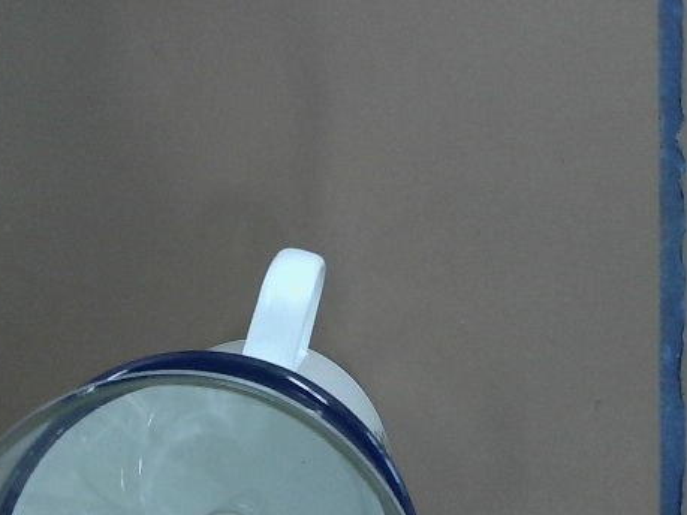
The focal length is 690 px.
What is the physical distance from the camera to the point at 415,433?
26.9 centimetres

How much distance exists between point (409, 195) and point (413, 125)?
0.03m

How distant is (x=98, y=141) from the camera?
0.28 meters

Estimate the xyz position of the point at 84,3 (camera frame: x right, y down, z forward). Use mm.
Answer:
(-103, -101, 276)

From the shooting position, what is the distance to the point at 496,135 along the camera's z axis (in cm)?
26.9

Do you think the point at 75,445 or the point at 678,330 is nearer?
the point at 75,445

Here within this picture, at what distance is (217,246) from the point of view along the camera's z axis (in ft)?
0.89

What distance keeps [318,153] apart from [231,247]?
0.05 m

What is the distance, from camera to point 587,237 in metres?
0.27

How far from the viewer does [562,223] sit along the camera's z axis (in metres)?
0.27

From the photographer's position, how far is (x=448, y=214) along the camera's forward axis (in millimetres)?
269

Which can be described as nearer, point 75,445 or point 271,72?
point 75,445

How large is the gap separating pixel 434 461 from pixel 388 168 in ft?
0.38

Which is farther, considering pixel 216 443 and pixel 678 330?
pixel 678 330

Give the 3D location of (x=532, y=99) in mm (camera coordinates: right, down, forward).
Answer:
(73, -61, 269)

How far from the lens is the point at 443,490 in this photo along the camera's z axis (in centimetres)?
26.8

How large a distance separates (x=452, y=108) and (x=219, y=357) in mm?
148

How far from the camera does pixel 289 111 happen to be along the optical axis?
0.893 feet

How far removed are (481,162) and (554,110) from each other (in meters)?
0.03

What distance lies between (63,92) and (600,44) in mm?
211

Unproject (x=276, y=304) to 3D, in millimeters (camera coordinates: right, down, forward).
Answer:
(-19, 13, 197)
